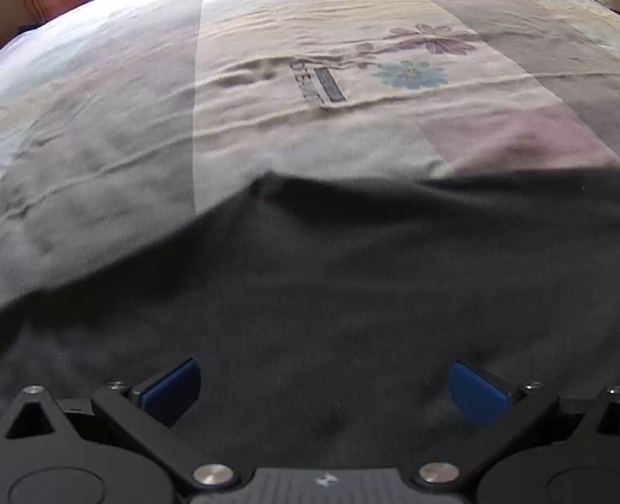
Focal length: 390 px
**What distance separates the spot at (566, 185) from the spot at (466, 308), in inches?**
Straight line: 4.8 inches.

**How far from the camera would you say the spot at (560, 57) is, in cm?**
Somewhere near 36.4 centimeters.

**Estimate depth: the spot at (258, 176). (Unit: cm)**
Roughly 23.5 centimeters from the viewpoint.

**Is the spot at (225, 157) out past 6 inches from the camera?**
yep

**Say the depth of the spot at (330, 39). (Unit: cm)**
Roughly 40.1 centimeters from the viewpoint.

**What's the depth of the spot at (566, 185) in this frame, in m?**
Roughly 0.209 meters.

